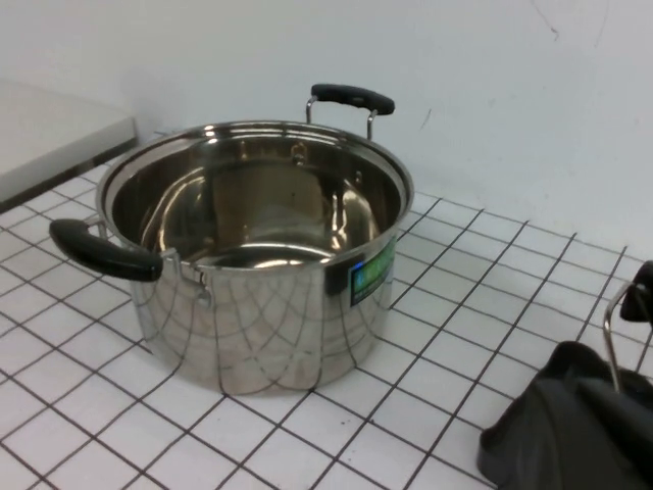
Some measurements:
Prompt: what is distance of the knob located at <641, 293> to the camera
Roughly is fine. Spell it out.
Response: Thirty-three centimetres.

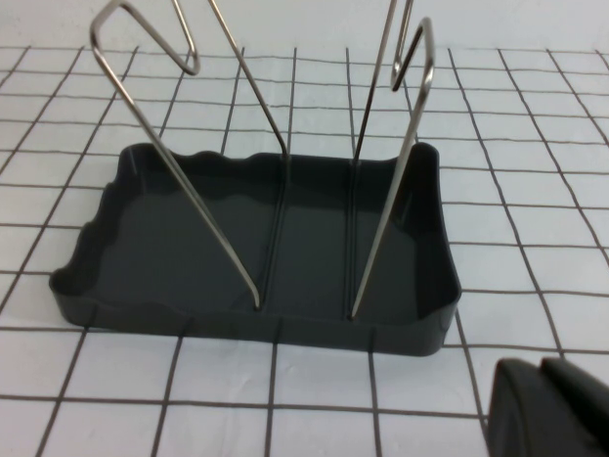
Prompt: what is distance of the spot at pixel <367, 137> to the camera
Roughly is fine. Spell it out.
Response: Forty-six centimetres.

